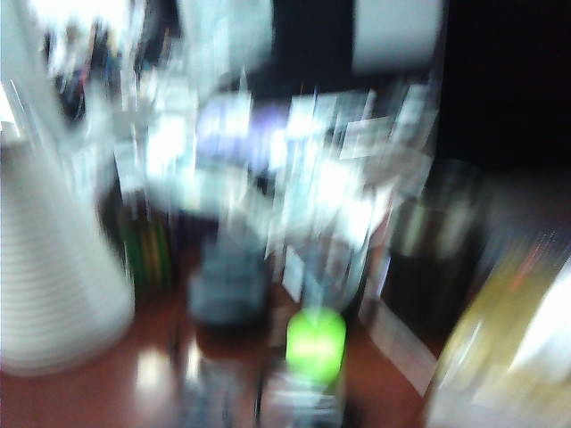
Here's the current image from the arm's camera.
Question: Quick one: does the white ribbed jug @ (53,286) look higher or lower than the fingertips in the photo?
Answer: In the photo, the white ribbed jug @ (53,286) appears higher than the fingertips.

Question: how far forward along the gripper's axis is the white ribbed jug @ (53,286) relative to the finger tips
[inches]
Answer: About 10.8 in, forward only.

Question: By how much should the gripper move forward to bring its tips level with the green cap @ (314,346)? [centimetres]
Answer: That'd be 17.3 cm.

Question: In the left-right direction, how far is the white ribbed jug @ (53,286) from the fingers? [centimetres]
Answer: It comes to 25.8 cm left.

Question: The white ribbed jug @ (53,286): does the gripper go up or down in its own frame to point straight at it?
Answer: It's down.

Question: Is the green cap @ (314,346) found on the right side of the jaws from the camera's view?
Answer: Yes

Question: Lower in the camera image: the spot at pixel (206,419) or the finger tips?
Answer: The spot at pixel (206,419) is lower in the camera image.

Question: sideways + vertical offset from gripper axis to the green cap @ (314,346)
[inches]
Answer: Go 1.0 in right and 7.7 in down.

